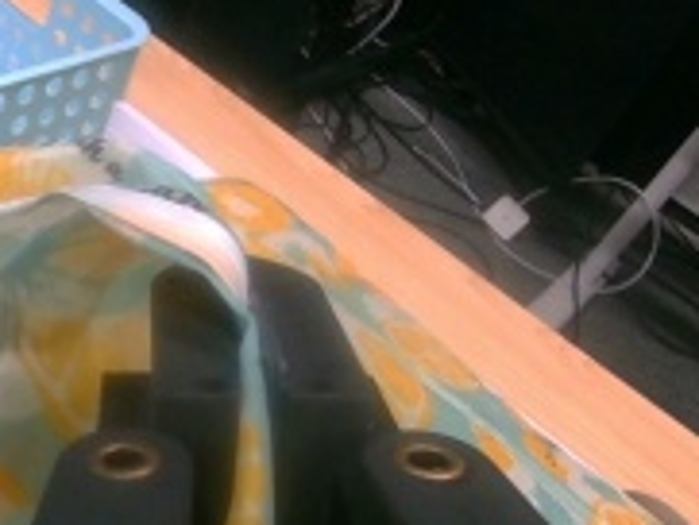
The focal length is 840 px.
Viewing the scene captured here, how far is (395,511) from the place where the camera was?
0.068 meters

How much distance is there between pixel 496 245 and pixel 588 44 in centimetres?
40.9

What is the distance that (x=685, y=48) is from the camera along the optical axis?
1.600 meters

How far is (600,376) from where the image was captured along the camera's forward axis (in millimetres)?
485

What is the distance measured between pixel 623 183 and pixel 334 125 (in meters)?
0.567

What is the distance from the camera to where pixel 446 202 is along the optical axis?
1.800m

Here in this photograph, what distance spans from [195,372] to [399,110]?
195.2cm

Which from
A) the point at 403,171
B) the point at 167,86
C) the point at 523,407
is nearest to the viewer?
the point at 523,407

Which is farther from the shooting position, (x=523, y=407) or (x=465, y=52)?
(x=465, y=52)

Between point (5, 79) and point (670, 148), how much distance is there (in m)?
1.504

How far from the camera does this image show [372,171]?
5.844ft

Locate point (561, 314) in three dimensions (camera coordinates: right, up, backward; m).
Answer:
(0.370, -0.097, -1.639)

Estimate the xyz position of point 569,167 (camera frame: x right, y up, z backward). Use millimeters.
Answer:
(416, 183, -1799)

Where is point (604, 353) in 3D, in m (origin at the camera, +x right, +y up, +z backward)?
(0.447, -0.168, -1.657)

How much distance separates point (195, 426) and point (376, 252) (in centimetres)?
41.1

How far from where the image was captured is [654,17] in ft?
5.338

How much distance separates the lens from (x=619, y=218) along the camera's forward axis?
5.438 ft

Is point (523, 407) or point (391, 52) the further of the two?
point (391, 52)

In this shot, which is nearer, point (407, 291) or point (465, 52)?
point (407, 291)

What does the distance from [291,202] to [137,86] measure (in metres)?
0.123

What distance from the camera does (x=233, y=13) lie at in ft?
4.921

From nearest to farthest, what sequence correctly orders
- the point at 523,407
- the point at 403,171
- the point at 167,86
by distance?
the point at 523,407
the point at 167,86
the point at 403,171

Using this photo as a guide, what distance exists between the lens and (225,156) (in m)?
0.494
